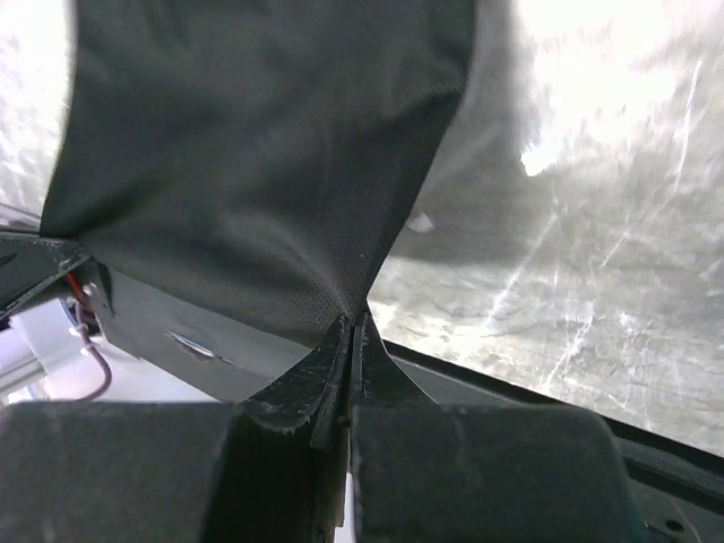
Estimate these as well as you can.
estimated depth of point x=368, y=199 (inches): 8
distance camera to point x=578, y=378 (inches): 7
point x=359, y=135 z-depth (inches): 8
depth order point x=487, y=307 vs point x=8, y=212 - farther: point x=8, y=212
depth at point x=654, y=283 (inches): 6
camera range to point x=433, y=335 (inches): 9
